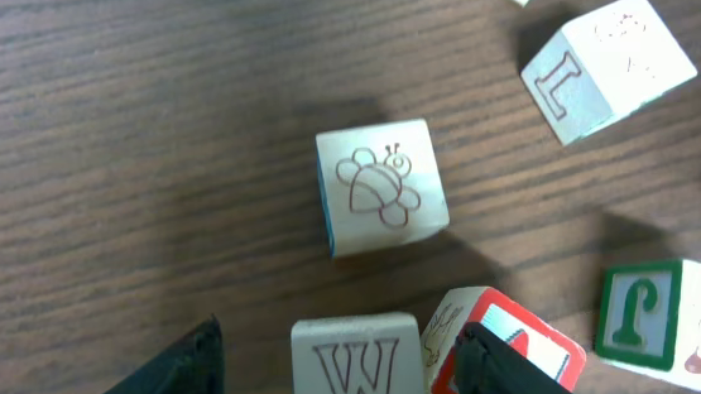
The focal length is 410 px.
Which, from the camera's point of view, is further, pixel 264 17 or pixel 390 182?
pixel 264 17

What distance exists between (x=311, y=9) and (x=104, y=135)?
3.40 inches

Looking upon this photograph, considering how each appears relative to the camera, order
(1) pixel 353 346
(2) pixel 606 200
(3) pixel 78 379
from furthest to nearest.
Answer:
(2) pixel 606 200 → (3) pixel 78 379 → (1) pixel 353 346

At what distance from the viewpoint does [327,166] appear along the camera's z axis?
0.351ft

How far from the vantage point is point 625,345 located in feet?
0.39

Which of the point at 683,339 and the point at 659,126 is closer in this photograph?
the point at 683,339

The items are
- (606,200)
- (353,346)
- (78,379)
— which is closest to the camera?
(353,346)

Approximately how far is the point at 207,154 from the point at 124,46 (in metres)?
0.05

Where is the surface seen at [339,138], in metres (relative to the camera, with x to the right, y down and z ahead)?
(-0.003, -0.016, 0.110)

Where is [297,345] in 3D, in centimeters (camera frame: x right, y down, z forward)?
(-1.3, 3.5, 9.6)

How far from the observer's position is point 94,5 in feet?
0.48

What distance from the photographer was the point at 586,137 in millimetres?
148

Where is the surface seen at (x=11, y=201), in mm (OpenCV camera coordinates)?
(-110, 1, 128)

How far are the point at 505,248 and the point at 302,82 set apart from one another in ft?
0.29

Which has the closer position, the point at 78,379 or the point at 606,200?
the point at 78,379

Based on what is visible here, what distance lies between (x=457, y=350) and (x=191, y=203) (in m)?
0.09

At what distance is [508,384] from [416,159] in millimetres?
58

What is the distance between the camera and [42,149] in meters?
0.13

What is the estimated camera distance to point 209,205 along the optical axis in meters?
0.13

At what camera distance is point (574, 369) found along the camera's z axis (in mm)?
102

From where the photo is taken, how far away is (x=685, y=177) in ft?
0.48

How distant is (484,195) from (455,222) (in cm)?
1.4

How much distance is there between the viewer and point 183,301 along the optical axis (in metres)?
0.12
